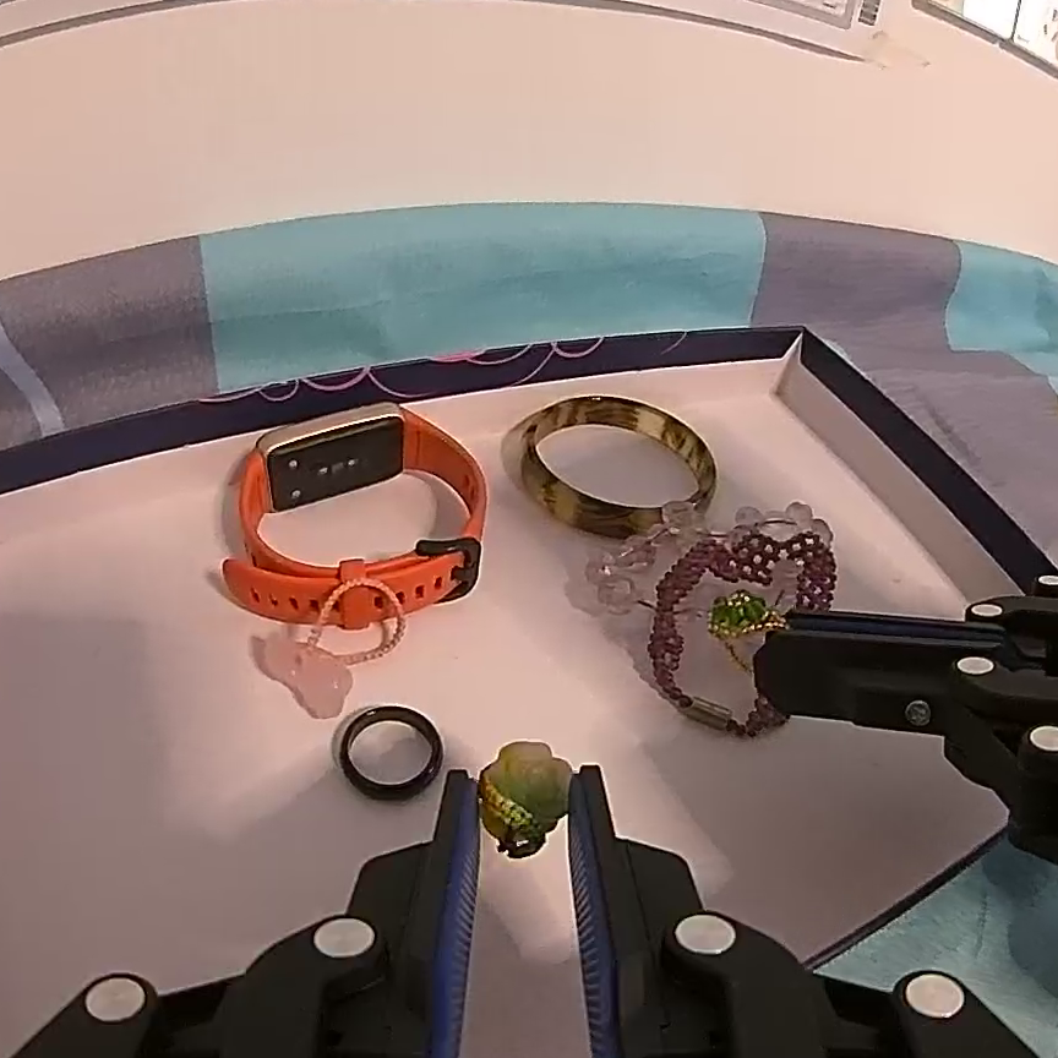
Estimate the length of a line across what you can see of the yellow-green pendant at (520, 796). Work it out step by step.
Actual size: about 1.5 cm
Endpoints: (486, 766), (556, 827)
Size in pixels = sqrt((556 - 486)^2 + (827 - 766)^2) = 93 px
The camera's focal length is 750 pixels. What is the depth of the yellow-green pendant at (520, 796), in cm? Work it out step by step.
Distance = focal length * actual size / size in pixels = 750 * 1.5 / 93 = 12.1 cm
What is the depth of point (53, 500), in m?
0.186
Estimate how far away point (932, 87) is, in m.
0.297
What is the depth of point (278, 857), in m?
0.142
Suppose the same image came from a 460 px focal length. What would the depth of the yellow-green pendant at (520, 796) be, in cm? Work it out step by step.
Distance = focal length * actual size / size in pixels = 460 * 1.5 / 93 = 7.4 cm
